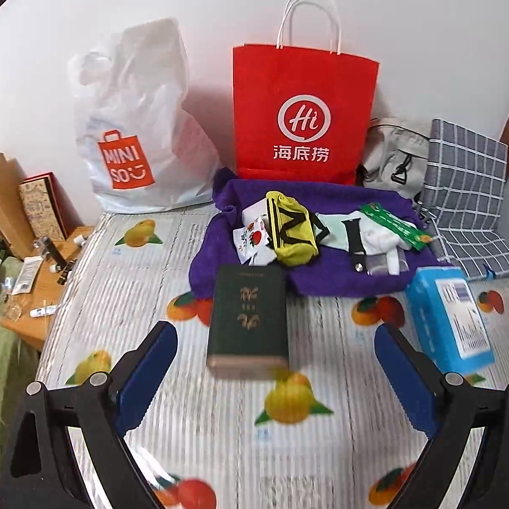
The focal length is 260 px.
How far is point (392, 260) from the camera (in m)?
0.362
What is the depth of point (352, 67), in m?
0.315
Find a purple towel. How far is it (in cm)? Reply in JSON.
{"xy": [330, 275], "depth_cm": 32.9}
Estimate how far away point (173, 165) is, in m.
0.352
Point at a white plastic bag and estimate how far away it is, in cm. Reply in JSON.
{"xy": [149, 158], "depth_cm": 32.8}
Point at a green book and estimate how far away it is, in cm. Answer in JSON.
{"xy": [248, 322], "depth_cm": 25.2}
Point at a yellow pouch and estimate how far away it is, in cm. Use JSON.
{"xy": [293, 238], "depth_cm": 36.1}
